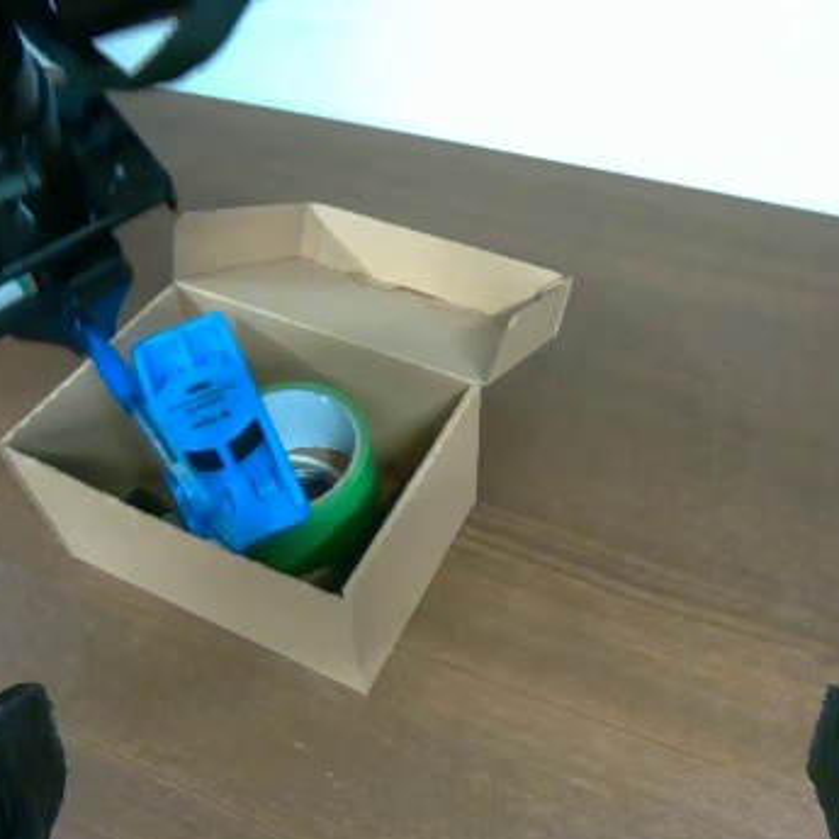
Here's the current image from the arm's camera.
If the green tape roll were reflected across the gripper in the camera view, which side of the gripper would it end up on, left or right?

right

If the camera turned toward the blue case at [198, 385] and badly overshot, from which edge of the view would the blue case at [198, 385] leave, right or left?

right

